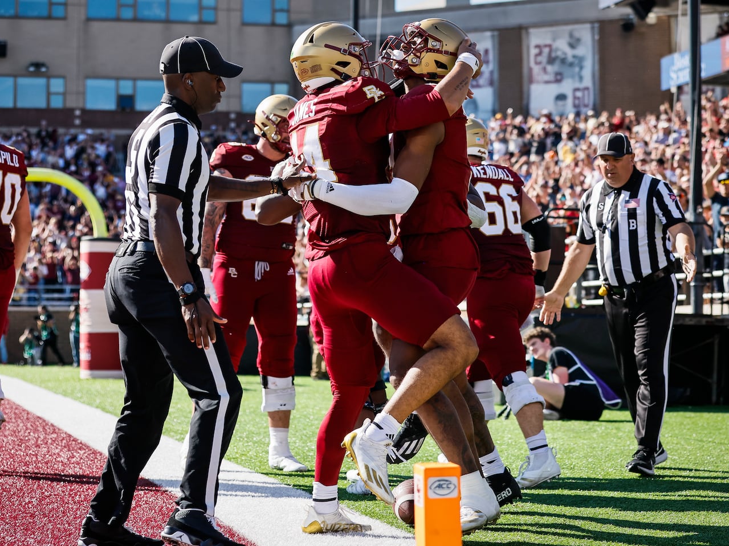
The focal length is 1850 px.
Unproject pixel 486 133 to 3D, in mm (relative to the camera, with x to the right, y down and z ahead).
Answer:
(703, -805, 10636)

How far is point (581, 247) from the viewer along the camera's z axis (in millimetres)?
12476

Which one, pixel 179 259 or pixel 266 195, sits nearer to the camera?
pixel 179 259

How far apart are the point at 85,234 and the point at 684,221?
121 feet

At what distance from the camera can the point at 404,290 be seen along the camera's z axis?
7196 millimetres

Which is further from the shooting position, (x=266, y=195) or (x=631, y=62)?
(x=631, y=62)

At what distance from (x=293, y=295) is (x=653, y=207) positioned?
2352 mm

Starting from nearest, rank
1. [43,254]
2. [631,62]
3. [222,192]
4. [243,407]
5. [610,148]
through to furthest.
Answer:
1. [222,192]
2. [610,148]
3. [243,407]
4. [43,254]
5. [631,62]

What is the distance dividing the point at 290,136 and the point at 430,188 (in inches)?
27.7

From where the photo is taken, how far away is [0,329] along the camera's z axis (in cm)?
1118

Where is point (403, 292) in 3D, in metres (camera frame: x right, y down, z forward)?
(0.15, 0.08, 7.19)

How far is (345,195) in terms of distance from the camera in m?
7.25

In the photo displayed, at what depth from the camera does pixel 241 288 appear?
11.3 meters

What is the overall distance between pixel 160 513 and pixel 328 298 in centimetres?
155

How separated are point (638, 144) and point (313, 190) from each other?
31367 mm

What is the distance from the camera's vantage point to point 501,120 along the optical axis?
177 ft

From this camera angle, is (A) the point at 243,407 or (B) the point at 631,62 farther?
(B) the point at 631,62

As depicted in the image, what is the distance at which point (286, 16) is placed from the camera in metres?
74.2

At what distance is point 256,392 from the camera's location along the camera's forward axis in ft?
72.8

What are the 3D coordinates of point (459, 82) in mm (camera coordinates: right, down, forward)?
(379, -762, 7389)

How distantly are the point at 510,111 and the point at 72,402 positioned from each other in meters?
36.3

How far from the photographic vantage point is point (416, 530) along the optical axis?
5196 millimetres

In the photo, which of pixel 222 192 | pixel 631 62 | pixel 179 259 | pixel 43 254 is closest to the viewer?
pixel 179 259
